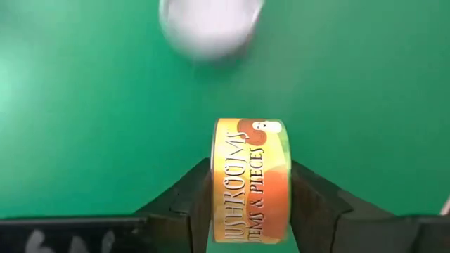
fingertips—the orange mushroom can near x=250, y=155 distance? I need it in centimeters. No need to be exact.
approx. 2 centimeters

